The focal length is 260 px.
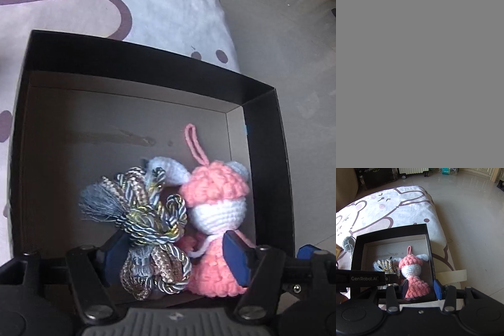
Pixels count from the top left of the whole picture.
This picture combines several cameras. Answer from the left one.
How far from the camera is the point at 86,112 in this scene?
18.8 centimetres

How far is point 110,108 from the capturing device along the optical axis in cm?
19.8

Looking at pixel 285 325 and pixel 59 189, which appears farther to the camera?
pixel 59 189

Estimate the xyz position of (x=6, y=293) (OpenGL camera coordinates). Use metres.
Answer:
(-0.046, -0.036, -0.055)

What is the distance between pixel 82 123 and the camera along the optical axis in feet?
0.611

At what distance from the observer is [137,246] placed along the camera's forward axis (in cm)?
14.1

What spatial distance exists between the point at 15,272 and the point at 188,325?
0.063 meters

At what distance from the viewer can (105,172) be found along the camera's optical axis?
0.619 feet

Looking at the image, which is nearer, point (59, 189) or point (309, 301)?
point (309, 301)

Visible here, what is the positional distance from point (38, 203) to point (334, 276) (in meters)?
0.174

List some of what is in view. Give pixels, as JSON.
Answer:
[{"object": "pink doll", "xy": [218, 207]}]

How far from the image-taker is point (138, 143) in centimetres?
20.5

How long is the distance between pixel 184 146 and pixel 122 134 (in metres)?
0.057

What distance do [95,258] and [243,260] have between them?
60 millimetres

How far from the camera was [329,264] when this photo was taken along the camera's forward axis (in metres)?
0.076

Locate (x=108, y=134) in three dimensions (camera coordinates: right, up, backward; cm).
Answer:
(-4.6, 2.6, -19.4)

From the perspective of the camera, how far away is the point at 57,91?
180mm

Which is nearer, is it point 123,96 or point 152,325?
point 152,325
